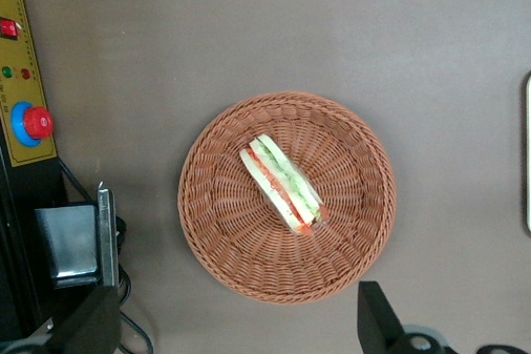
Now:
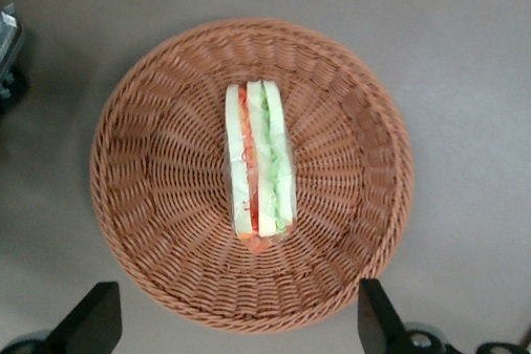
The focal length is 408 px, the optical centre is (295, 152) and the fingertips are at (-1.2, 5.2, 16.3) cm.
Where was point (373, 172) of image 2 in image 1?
[355, 149]
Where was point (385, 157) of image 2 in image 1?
[354, 136]
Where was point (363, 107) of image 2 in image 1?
[324, 116]
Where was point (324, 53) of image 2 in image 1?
[281, 101]
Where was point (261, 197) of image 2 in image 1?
[294, 202]
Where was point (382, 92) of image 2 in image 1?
[328, 102]
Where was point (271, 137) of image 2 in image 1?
[280, 166]
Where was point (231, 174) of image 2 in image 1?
[271, 201]
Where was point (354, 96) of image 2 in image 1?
[314, 113]
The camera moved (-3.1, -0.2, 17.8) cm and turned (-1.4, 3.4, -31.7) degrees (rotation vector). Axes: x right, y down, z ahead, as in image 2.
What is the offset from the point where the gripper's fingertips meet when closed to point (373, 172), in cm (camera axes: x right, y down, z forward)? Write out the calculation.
Match in image 1: (355, 149)
Lens distortion: small
Corrected for the turn = (355, 149) rotated by (1.4, -3.4, 31.7) degrees = (327, 165)
Parallax in x = 327 − 373 = -46 px
Pixels from centre = 327 − 295 = 32 px
Depth = (focal length × move right − pixels from centre × move ahead) / parallax = (408 × (-3.1) − 32 × 17.8) / (-46) = (-1264.8 − 569.6) / (-46) = -1834.4 / (-46) = 39.9 cm
Right of the camera = (x − centre x) × depth / focal length = (373 − 295) × 39.9 / 408 = 7.6 cm
Down from the camera = (y − centre y) × depth / focal length = (172 − 152) × 39.9 / 408 = 2.0 cm
Offset = (right, down, depth) − fingertips = (7.6, 2.0, 39.9) − (-1.2, 5.2, 16.3) = (8.8, -3.2, 23.6) cm
Would the fingertips close on that exact spot? no
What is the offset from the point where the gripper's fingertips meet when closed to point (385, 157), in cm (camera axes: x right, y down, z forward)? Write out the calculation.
Match in image 1: (354, 136)
Lens distortion: small
Corrected for the turn = (354, 136) rotated by (1.4, -3.4, 31.7) degrees = (333, 153)
Parallax in x = 333 − 385 = -52 px
Pixels from centre = 333 − 295 = 38 px
Depth = (focal length × move right − pixels from centre × move ahead) / parallax = (408 × (-3.1) − 38 × 17.8) / (-52) = (-1264.8 − 676.4) / (-52) = -1941.2 / (-52) = 37.3 cm
Right of the camera = (x − centre x) × depth / focal length = (385 − 295) × 37.3 / 408 = 8.2 cm
Down from the camera = (y − centre y) × depth / focal length = (157 − 152) × 37.3 / 408 = 0.5 cm
Offset = (right, down, depth) − fingertips = (8.2, 0.5, 37.3) − (-1.2, 5.2, 16.3) = (9.4, -4.7, 21.0) cm
Would the fingertips close on that exact spot? no
